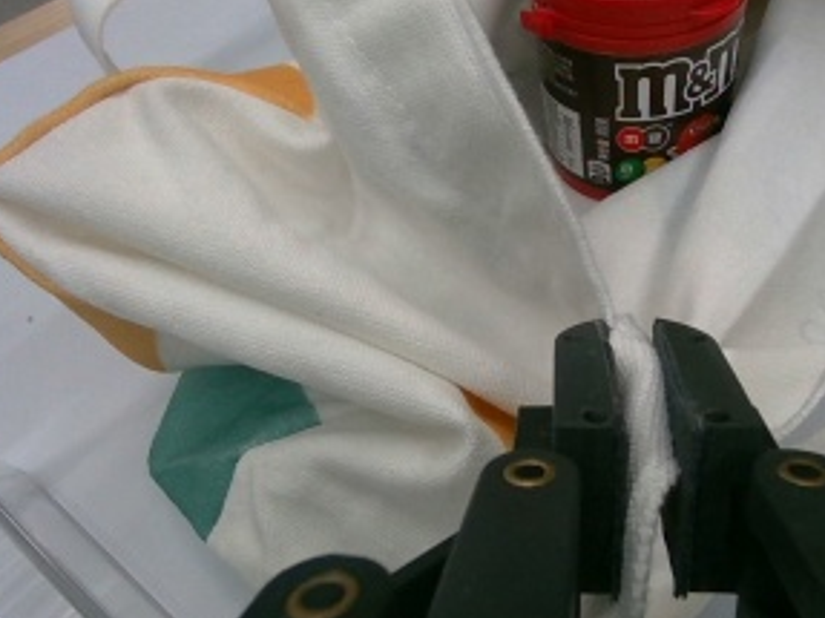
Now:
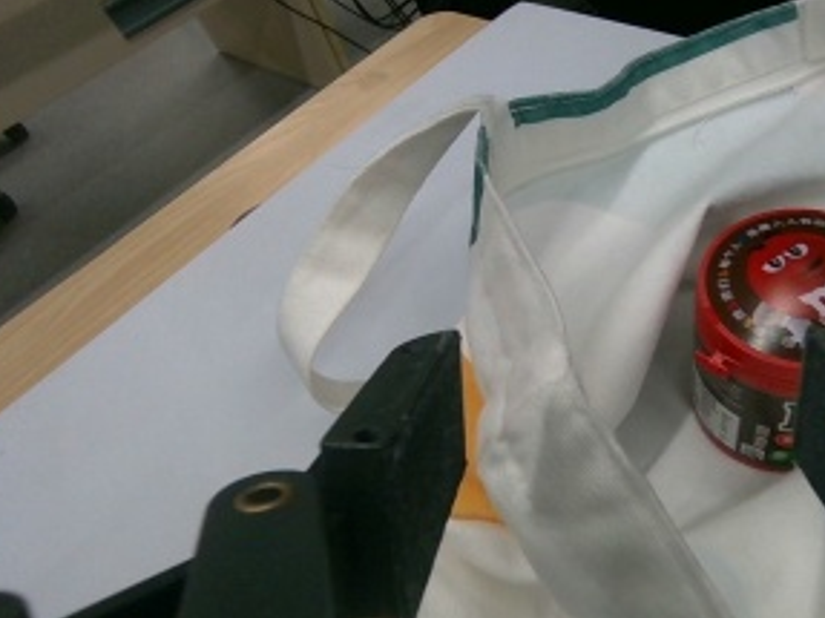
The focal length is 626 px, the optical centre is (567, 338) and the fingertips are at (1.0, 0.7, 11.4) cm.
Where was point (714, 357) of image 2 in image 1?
[539, 18]
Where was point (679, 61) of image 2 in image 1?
out of view
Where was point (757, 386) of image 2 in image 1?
[582, 45]
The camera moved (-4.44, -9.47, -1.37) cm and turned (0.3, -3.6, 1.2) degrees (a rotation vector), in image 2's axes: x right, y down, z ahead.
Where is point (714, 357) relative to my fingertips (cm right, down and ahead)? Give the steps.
Match in image 1: (539, 18)
Lens distortion: small
With the camera's turn undone = (539, 18) rotated by (-0.3, 3.6, -1.2) degrees = (572, 23)
Parallax in y = 23 - 357 = -334 px
Pixels from centre = 23 - 338 = -315 px
Depth = (focal length × move down - pixels from centre × move ahead) / parallax = (626 × (-9.47) - (-315) × (-1.37)) / (-334) = (-5928.22 - 431.55) / (-334) = -6359.77 / (-334) = 19.0 cm
Right of the camera = (x - centre x) × depth / focal length = (714 - 567) × 19.0 / 626 = 4.5 cm
Down from the camera = (y - centre y) × depth / focal length = (357 - 338) × 19.0 / 626 = 0.6 cm
Offset = (right, down, depth) - fingertips = (4.5, 0.6, 19.0) - (1.0, 0.7, 11.4) = (3.5, -0.1, 7.6) cm
Between the fingers? no
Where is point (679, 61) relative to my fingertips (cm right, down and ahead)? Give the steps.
Match in image 1: out of view, so can't triangulate
Depth by eye ≈ 26.6 cm
Right of the camera = (x - centre x) × depth / focal length = (679 - 567) × 26.6 / 626 = 4.8 cm
Down from the camera = (y - centre y) × depth / focal length = (61 - 338) × 26.6 / 626 = -11.8 cm
Offset = (right, down, depth) - fingertips = (4.8, -11.8, 26.6) - (1.0, 0.7, 11.4) = (3.8, -12.5, 15.2) cm
Between the fingers? no
